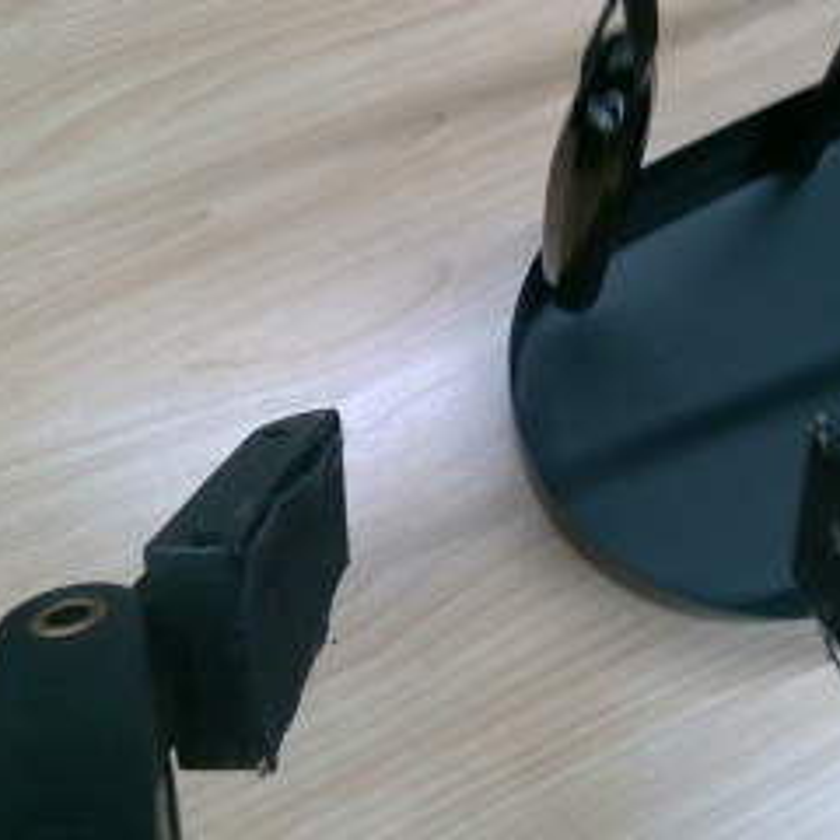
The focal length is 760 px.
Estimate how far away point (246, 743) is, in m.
0.073
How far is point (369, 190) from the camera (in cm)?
28.7
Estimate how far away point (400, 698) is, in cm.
23.2
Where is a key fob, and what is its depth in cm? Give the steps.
Pixel: (596, 159)
Edge pixels: (557, 141), (639, 161)
Size in pixels = √((639 - 557)² + (161 - 141)²) = 84 px
Actual size ≈ 1.9 cm
Depth = focal length · actual size / size in pixels = 760 · 1.9 / 84 = 17.2 cm
